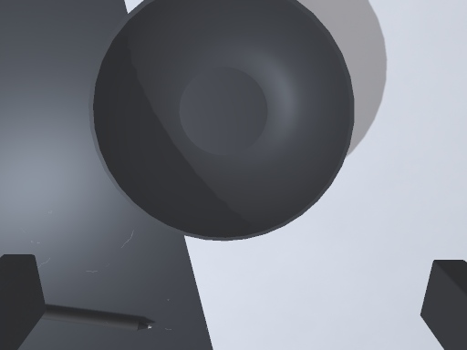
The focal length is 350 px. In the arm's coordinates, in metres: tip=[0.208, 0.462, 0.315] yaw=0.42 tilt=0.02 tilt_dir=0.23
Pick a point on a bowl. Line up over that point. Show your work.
Bowl: at (222, 114)
Going straight down, the gripper lands at: (231, 115)
Gap right in the image ≈ -0.008 m
Gap up in the image ≈ 0.001 m
Image right, in the arm's axes = (cos(yaw), sin(yaw)) = (cos(0.42), sin(0.42)) = (0.913, 0.408)
Image up, in the arm's axes = (-sin(yaw), cos(yaw)) = (-0.408, 0.913)
Move = gap right · image right + gap up · image up = -0.008 · (0.913, 0.408) + 0.001 · (-0.408, 0.913) = (-0.008, -0.002) m
New position = tip + move = (0.208, 0.462) + (-0.008, -0.002) = (0.200, 0.460) m
Distance to move = √((-0.008)² + (-0.002)²) = 0.008 m
Lined up already (within 0.02 m)? 0.008 < 0.02, so yes
